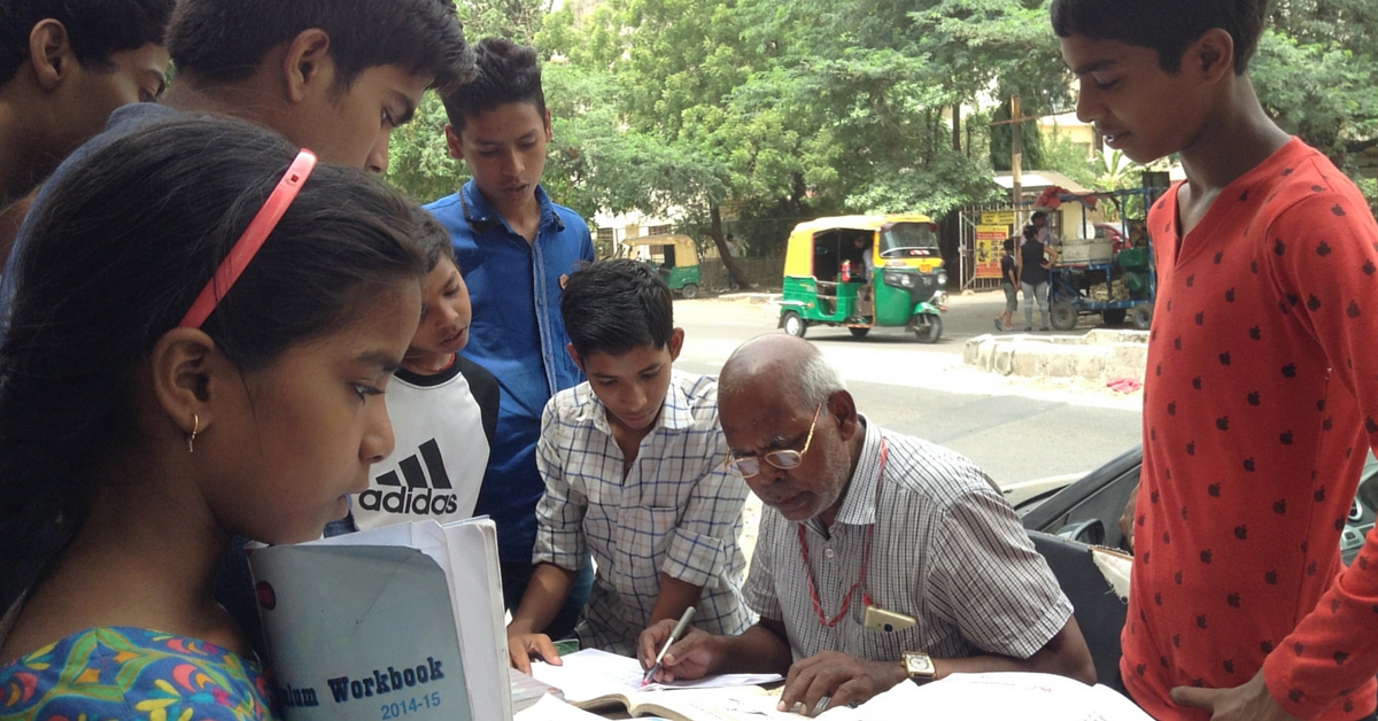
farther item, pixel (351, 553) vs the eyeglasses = The eyeglasses.
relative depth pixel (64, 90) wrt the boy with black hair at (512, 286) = -66 cm.
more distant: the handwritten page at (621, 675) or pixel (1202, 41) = The handwritten page at (621, 675).
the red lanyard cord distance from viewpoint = 191 cm.
